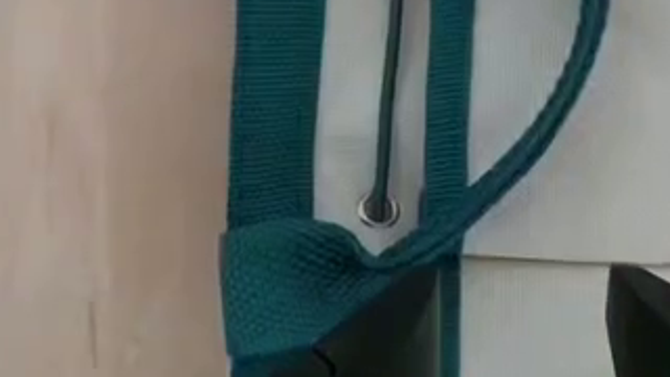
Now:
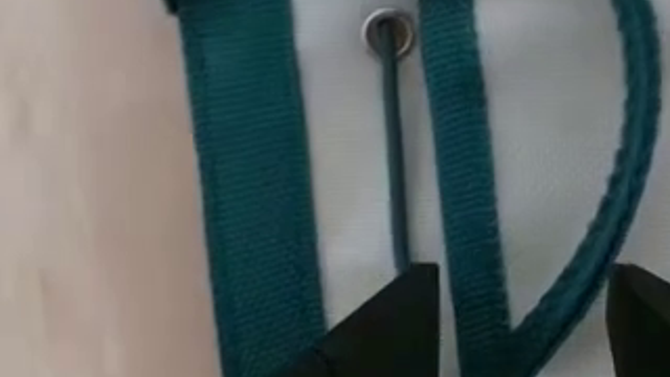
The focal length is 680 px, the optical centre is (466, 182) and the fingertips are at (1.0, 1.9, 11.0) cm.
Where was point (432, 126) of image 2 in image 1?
[429, 29]
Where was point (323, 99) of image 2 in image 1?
out of view
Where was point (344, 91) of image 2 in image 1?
out of view
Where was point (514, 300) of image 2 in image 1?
[470, 167]
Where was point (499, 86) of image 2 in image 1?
[484, 7]
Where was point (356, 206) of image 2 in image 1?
[354, 85]
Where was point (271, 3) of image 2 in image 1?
out of view
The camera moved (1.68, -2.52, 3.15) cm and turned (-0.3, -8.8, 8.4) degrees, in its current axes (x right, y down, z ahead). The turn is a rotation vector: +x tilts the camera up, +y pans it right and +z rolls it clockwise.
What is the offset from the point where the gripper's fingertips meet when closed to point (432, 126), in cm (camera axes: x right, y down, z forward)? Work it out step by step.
Match in image 1: (429, 29)
Lens distortion: small
Corrected for the turn = (429, 29) rotated by (0.3, 8.8, -8.4) degrees = (511, 25)
Parallax in y = 25 - 126 = -101 px
Pixels from centre = 25 - 182 = -157 px
Depth = (focal length · move down - pixels from centre · move ahead) / parallax = (680 · (-2.52) - (-157) · 3.15) / (-101) = (-1713.6 - (-494.55)) / (-101) = -1219.05 / (-101) = 12.1 cm
Right of the camera = (x - centre x) · depth / focal length = (432 - 466) · 12.1 / 680 = -0.6 cm
Down from the camera = (y - centre y) · depth / focal length = (126 - 182) · 12.1 / 680 = -1.0 cm
From the fingertips = (right, down, depth) - fingertips = (-0.6, -1.0, 12.1) - (1.0, 1.9, 11.0) = (-1.6, -2.9, 1.1) cm
Is that point where the fingertips would close? no
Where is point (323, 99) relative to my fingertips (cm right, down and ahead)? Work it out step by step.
Match in image 1: out of view, so can't triangulate
Depth ≈ 12.4 cm
Right of the camera = (x - centre x) · depth / focal length = (323 - 466) · 12.4 / 680 = -2.6 cm
Down from the camera = (y - centre y) · depth / focal length = (99 - 182) · 12.4 / 680 = -1.5 cm
From the fingertips = (right, down, depth) - fingertips = (-2.6, -1.5, 12.4) - (1.0, 1.9, 11.0) = (-3.6, -3.4, 1.4) cm
Is that point where the fingertips would close? no
